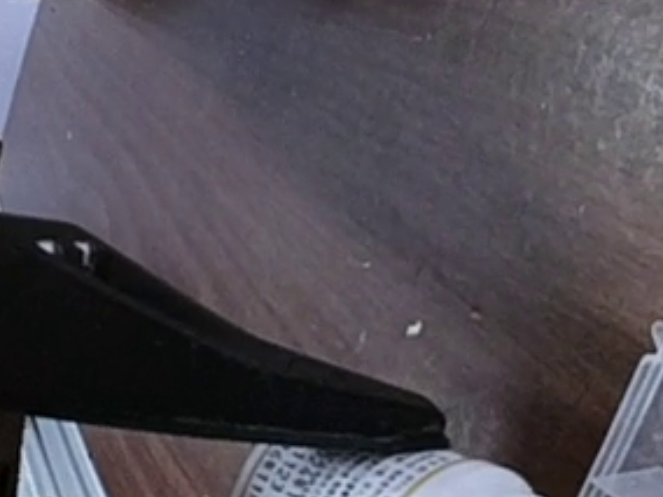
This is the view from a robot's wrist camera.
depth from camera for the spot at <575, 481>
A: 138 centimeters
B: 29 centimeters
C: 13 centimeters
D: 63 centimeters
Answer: C
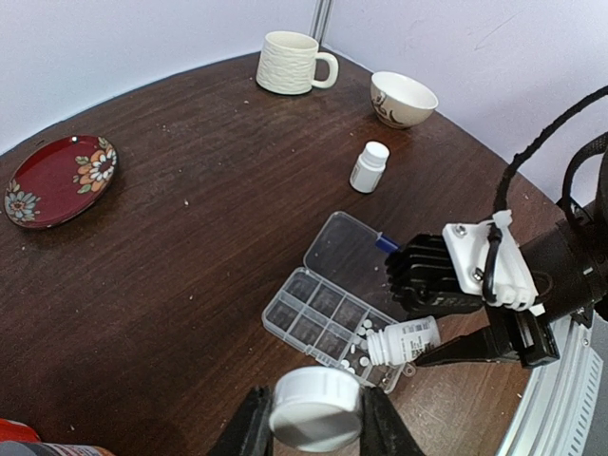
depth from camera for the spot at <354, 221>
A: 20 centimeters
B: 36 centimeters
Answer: B
